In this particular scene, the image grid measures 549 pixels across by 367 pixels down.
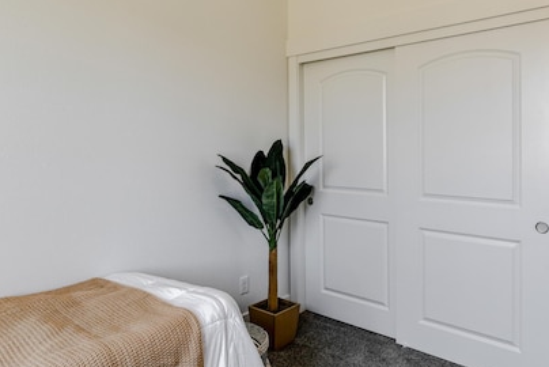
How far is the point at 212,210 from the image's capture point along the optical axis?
8.39 ft

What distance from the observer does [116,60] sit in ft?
6.95

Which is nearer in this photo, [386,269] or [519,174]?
[519,174]

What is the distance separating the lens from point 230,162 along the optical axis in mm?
2415

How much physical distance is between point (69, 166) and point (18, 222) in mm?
300

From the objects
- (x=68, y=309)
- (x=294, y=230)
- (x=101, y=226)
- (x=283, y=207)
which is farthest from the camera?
(x=294, y=230)

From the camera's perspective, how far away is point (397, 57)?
2.34m

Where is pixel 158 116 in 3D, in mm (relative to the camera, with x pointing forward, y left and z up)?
(2287, 608, 366)

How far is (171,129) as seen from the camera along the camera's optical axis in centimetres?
235

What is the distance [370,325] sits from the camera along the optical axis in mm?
2690

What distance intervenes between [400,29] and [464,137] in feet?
2.39

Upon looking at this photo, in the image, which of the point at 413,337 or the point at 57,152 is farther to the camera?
the point at 413,337

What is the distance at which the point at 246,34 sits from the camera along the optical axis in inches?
106

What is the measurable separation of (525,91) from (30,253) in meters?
2.36

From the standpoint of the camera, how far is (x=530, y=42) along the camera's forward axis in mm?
1823

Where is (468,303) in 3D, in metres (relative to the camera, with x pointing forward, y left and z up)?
(2.18, -1.05, -0.65)

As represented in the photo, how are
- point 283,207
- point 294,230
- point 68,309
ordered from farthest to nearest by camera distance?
point 294,230
point 283,207
point 68,309

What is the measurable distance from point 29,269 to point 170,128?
0.91m

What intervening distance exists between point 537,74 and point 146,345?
6.51 feet

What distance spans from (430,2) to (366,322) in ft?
6.58

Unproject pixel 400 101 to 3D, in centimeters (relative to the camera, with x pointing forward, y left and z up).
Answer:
(235, -75, 49)

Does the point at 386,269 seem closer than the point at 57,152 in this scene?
No

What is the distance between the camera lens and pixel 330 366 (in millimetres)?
2297
